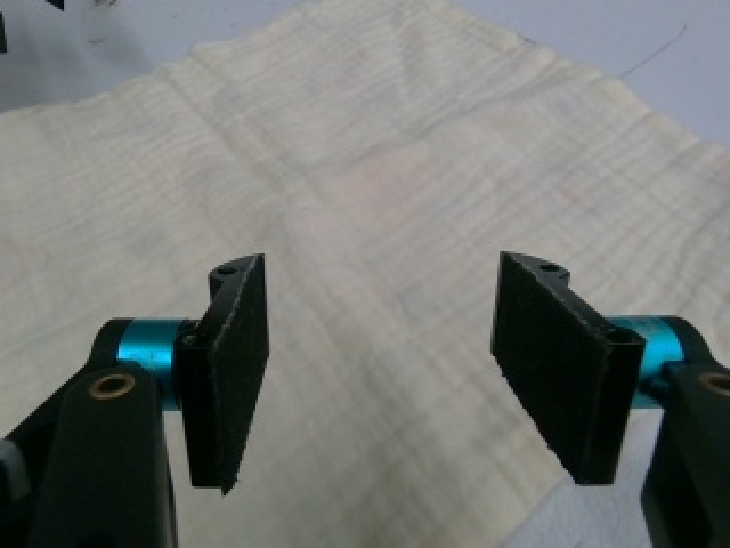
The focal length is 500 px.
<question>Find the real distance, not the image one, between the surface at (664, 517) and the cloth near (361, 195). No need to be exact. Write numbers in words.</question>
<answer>Sixteen centimetres</answer>
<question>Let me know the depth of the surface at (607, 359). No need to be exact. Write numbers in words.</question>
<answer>Seven centimetres</answer>
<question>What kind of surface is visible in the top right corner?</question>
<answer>A plain, pale grey surface</answer>
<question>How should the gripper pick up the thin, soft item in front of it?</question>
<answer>Pinch a raised fold or an edge gently between the jaws and lift slowly.</answer>
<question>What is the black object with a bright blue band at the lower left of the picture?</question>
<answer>It is one of the gripper's fingers.</answer>
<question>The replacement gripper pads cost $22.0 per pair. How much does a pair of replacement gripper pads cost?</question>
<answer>$22.0 per pair</answer>
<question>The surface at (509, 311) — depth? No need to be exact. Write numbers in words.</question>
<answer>Eleven centimetres</answer>
